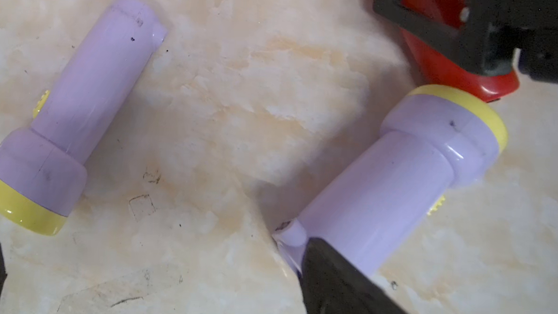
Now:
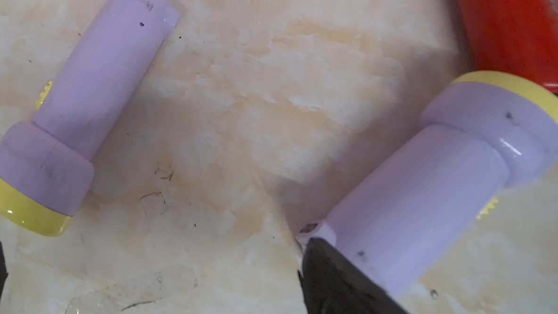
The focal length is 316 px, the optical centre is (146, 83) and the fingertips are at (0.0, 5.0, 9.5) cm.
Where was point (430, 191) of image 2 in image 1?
[387, 190]
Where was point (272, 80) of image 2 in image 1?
[251, 91]
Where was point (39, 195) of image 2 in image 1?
[37, 196]
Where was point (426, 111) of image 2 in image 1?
[386, 120]
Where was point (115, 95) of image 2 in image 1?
[107, 104]
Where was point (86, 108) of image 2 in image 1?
[80, 116]
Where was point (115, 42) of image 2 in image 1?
[108, 55]
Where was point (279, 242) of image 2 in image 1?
[257, 240]
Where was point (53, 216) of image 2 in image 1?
[49, 216]
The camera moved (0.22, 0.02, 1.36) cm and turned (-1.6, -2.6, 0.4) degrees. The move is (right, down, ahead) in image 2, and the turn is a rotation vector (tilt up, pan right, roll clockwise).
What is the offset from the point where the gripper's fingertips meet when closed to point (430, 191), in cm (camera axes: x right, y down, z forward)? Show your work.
Same point in image 1: (387, 190)
Lens distortion: small
Without the rotation = (387, 190) rotated by (1.6, 2.6, -0.4) degrees = (409, 182)
Shift in x = 409 − 430 = -21 px
Pixels from centre = 409 − 146 = 263 px
Depth = (focal length × move right − pixels from centre × move ahead) ÷ shift = (316 × 0.22 − 263 × 1.36) ÷ (-21) = (69.52 − 357.68) ÷ (-21) = -288.16 ÷ (-21) = 13.7 cm
Right of the camera ≈ 12.3 cm
Down from the camera ≈ 4.4 cm
From the fingertips = (right, down, depth) − fingertips = (12.3, 4.4, 13.7) − (0.0, 5.0, 9.5) = (12.3, -0.6, 4.2) cm
Between the fingers? no
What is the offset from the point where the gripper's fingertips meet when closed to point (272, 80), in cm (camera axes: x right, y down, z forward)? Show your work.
Same point in image 1: (251, 91)
Lens distortion: small
Without the rotation = (251, 91) rotated by (1.6, 2.6, -0.4) degrees = (267, 81)
Shift in x = 267 − 272 = -5 px, too small to triangulate
Depth by eye ≈ 18.2 cm
Right of the camera = (x − centre x) × depth ÷ focal length = (272 − 146) × 18.2 ÷ 316 = 7.3 cm
Down from the camera = (y − centre y) × depth ÷ focal length = (80 − 83) × 18.2 ÷ 316 = -0.2 cm
From the fingertips = (right, down, depth) − fingertips = (7.3, -0.2, 18.2) − (0.0, 5.0, 9.5) = (7.3, -5.2, 8.7) cm
Between the fingers? no
